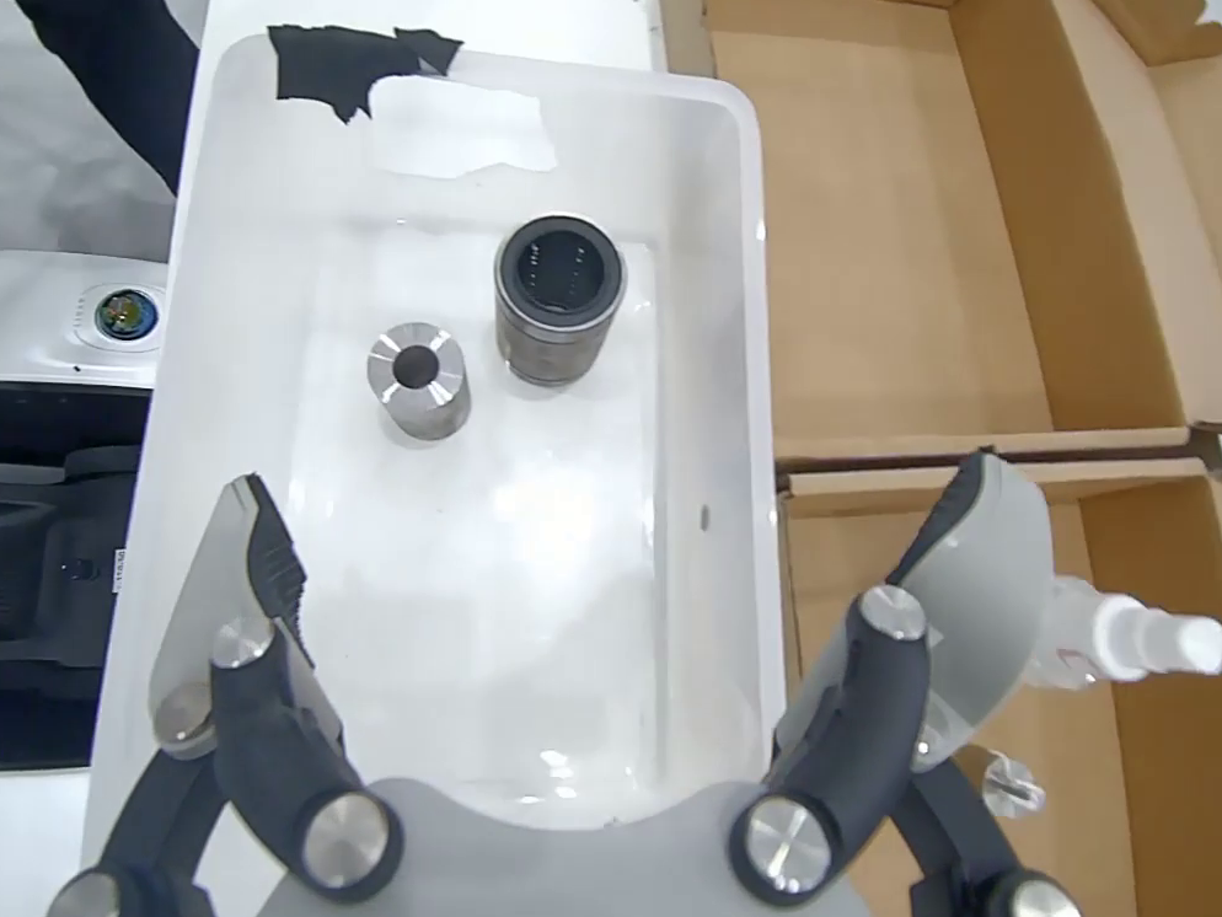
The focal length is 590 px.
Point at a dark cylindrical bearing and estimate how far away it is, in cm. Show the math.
Location: (556, 271)
Edge pixels: (496, 301), (620, 301)
Span in pixels = 620 - 496 = 124 px
Physical span ~ 4.7 cm
Distance = focal length * physical span / span in pixels = 590 * 4.7 / 124 = 22.4 cm
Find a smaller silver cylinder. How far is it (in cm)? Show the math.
Location: (413, 365)
Edge pixels: (372, 390), (465, 372)
Span in pixels = sqrt((465 - 372)**2 + (390 - 372)**2) = 95 px
Physical span ~ 3.6 cm
Distance = focal length * physical span / span in pixels = 590 * 3.6 / 95 = 22.4 cm
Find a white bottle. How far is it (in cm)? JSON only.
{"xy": [1097, 636], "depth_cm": 17.0}
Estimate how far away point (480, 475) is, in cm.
27.5
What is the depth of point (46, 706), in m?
0.499
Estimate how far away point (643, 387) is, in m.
0.295
